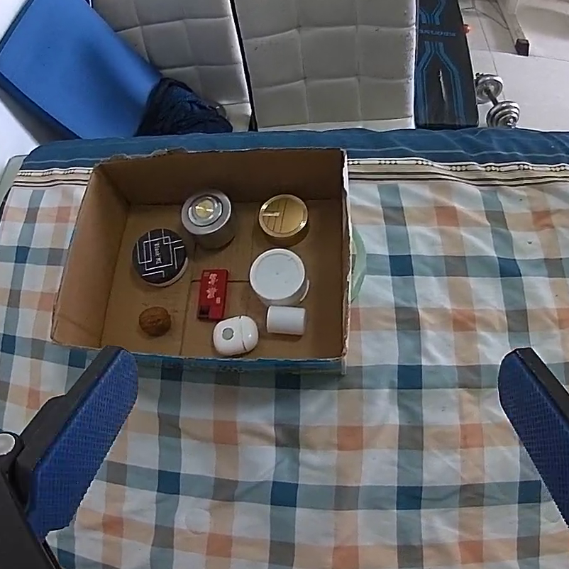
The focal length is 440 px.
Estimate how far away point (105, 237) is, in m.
0.55
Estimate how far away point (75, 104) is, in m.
0.83
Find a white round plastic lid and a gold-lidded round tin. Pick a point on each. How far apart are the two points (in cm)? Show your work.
White round plastic lid: pixel (278, 276), depth: about 51.0 cm
Gold-lidded round tin: pixel (282, 218), depth: about 55.7 cm
Offset across the image: about 6.8 cm
Depth offset = 55.7 - 51.0 = 4.7 cm
Straight-line distance = sqrt(offset across the image^2 + depth offset^2) = sqrt(6.8^2 + 4.7^2) = 8.3 cm
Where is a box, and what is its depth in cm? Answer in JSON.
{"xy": [133, 196], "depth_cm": 59.9}
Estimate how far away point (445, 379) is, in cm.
47.5
